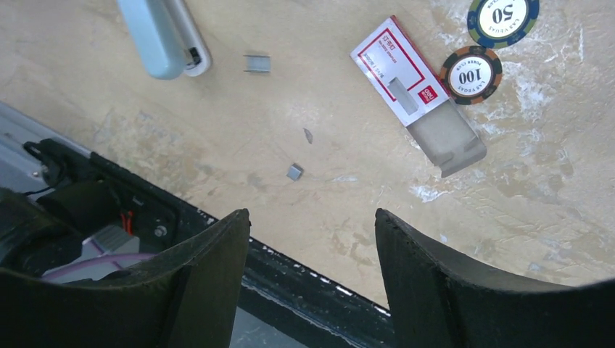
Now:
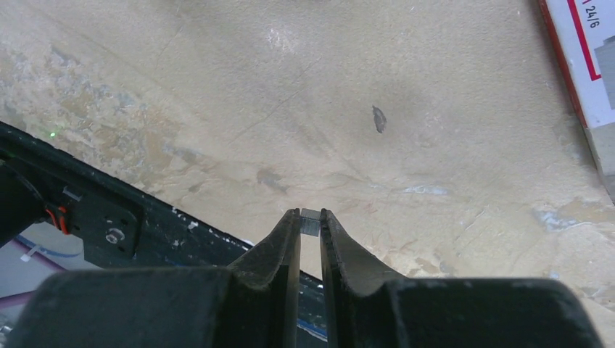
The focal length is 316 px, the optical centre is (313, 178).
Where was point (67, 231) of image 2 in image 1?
[130, 231]
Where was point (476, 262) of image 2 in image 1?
hidden
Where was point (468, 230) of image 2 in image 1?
[378, 206]
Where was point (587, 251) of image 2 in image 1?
[455, 215]
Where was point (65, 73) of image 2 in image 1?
[144, 125]
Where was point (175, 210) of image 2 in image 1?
[199, 211]
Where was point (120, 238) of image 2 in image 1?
[164, 233]
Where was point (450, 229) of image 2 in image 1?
[367, 206]
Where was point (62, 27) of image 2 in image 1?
[146, 100]
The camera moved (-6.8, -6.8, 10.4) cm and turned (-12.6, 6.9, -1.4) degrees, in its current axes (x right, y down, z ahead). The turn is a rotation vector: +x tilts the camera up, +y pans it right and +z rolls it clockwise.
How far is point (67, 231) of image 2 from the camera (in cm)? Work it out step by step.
Same point in image 1: (130, 231)
Lens distortion: small
Corrected for the turn = (130, 231) rotated by (12.6, -6.9, 1.4) degrees = (77, 157)
Parallax in y = 157 − 231 = -74 px
Pixels from centre = 157 − 178 = -21 px
Depth = (focal length × move down − pixels from centre × move ahead) / parallax = (316 × (-6.8) − (-21) × 10.4) / (-74) = (-2148.8 − (-218.4)) / (-74) = -1930.4 / (-74) = 26.1 cm
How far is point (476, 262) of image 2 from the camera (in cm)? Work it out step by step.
Same point in image 1: hidden, so can't triangulate
Depth by eye ≈ 20.0 cm
